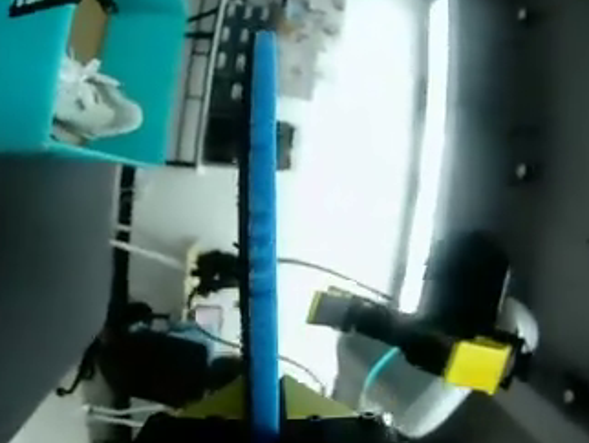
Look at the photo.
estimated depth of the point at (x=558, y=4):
2.27 meters.
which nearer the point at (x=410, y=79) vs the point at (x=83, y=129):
The point at (x=83, y=129).
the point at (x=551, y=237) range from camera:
2.46 meters.
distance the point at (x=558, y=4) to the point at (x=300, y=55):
2.28 meters.
